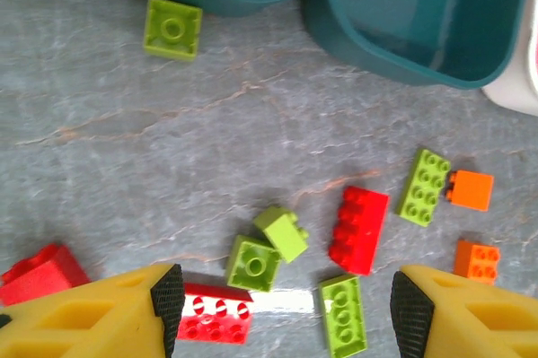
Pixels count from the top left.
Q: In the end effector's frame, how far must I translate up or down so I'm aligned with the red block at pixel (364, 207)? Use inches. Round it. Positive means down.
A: 3
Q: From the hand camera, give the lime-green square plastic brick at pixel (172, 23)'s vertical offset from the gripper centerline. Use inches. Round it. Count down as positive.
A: -2
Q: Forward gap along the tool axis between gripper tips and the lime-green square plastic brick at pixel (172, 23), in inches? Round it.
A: 7
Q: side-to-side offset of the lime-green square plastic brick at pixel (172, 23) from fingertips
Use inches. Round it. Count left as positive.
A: 3
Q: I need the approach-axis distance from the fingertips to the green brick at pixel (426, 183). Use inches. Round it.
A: 8
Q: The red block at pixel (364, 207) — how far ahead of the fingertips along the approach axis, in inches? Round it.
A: 6
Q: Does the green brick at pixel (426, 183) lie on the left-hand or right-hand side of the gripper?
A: right
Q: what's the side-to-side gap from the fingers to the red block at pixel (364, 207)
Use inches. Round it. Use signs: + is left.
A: -2
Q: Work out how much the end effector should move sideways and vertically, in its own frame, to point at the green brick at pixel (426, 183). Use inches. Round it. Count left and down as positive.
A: [-5, 4]
